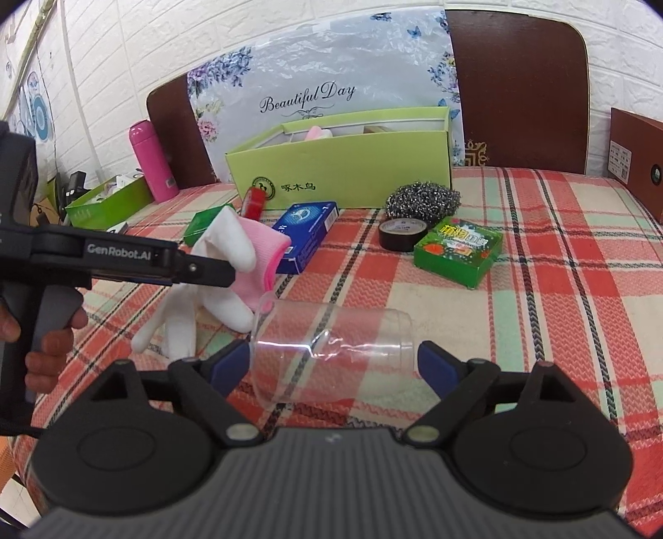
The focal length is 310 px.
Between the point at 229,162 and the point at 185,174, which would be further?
the point at 185,174

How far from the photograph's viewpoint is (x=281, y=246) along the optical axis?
21.9 centimetres

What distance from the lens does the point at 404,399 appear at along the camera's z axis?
161 millimetres

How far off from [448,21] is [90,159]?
1095 millimetres

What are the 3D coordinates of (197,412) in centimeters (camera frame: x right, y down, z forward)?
(-3.2, 3.4, 6.3)

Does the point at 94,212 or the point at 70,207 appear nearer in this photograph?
the point at 94,212

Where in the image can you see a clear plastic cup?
(331,352)

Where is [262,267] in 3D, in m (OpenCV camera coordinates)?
(-0.050, -0.001, 0.219)

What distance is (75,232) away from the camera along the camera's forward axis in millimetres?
109

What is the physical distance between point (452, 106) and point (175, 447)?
1.548 feet

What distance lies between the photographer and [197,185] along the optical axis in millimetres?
645

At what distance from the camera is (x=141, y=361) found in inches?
8.67

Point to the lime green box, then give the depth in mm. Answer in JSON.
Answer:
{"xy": [344, 166], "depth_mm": 326}

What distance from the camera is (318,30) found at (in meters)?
0.37

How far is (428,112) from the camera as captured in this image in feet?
1.27

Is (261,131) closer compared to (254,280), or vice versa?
(254,280)

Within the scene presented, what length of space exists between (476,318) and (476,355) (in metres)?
0.03

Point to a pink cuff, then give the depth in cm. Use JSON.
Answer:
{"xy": [262, 250], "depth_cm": 21.7}

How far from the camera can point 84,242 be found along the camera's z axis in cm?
11.4

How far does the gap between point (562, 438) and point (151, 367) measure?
0.860 ft

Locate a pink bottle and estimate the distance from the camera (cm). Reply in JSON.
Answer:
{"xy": [151, 161], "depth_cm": 56.8}
